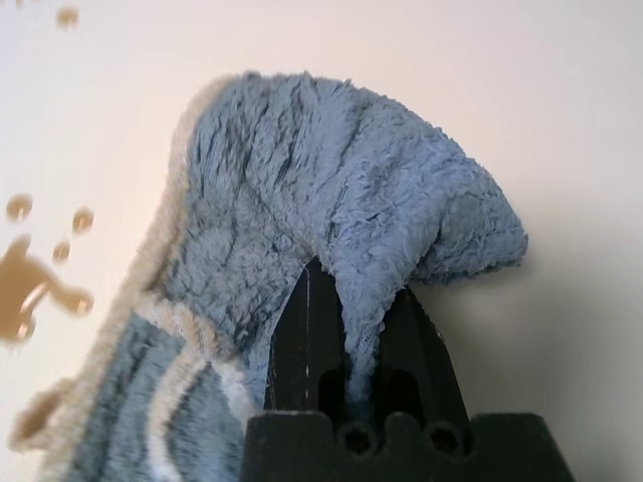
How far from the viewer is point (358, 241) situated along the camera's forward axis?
0.327 feet

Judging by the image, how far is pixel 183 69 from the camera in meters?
0.166

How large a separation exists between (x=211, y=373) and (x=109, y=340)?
0.117ft

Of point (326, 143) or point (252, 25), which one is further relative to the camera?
point (252, 25)

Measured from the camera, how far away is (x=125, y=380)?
0.112 m

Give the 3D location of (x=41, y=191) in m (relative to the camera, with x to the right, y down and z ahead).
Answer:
(-0.106, -0.019, 0.152)

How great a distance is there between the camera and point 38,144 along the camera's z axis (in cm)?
15.9

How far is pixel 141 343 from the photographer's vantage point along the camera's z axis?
11.6 centimetres

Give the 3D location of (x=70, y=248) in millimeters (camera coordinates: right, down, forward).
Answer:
(-90, 3, 144)

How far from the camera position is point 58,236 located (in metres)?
0.146

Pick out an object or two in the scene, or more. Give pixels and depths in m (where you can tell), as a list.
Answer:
- rag [302, 171]: 0.119 m
- brown water blots [25, 290]

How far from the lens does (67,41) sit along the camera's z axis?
175mm

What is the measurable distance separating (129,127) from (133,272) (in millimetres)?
63

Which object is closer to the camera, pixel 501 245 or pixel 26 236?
pixel 501 245

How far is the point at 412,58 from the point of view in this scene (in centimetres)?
16.1

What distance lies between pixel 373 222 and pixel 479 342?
57 mm

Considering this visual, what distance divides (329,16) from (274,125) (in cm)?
8.0
